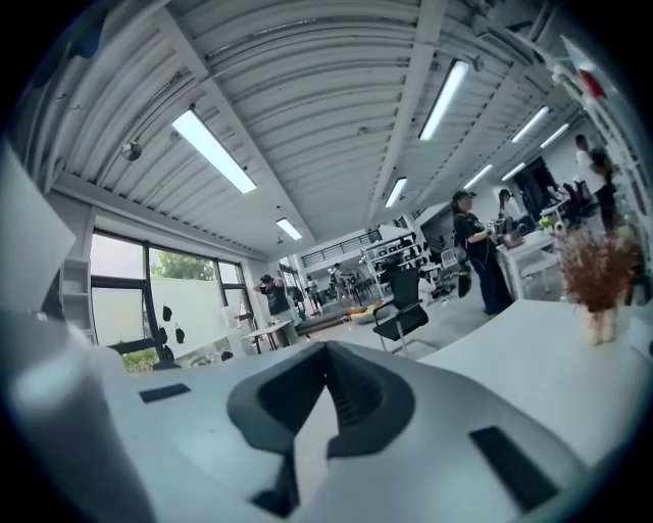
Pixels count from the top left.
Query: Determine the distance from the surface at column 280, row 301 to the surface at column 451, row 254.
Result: 4.99 m
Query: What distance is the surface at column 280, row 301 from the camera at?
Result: 2.93 m
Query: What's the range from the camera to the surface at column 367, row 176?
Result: 2.88 m
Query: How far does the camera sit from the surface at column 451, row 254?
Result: 4.04 m
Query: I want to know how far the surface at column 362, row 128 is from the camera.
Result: 1.73 m
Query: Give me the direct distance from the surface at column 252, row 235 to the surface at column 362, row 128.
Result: 3.20 m
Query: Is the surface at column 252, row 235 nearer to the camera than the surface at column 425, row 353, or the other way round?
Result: The surface at column 425, row 353
